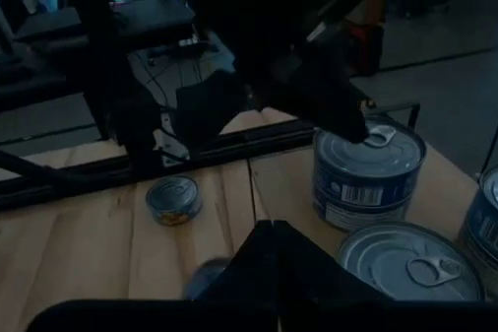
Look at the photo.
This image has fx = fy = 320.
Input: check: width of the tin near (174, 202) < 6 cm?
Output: no
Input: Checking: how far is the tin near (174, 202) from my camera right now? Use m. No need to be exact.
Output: 0.50 m
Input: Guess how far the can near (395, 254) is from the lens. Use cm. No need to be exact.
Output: 21 cm
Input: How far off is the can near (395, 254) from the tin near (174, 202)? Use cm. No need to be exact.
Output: 35 cm
